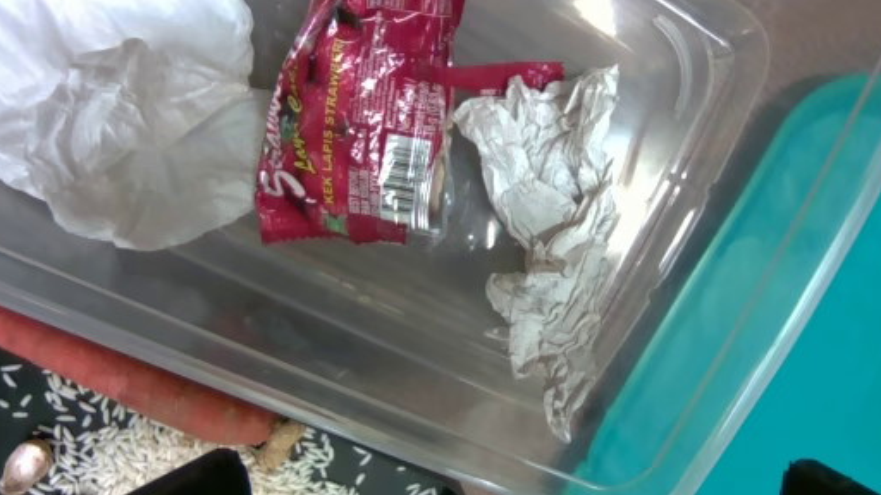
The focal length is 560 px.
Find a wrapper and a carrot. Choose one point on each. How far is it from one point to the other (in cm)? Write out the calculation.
Wrapper: pixel (358, 128), depth ≈ 20.0 cm
Carrot: pixel (136, 385), depth ≈ 20.4 cm
Gap across the image ≈ 12.5 cm
Depth gap = 20.4 - 20.0 = 0.4 cm
Straight-line distance = √(gap across the image² + depth gap²) = √(12.5² + 0.4²) = 12.5 cm
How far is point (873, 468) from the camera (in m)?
0.289
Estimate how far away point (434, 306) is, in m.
0.235
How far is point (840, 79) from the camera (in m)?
0.232
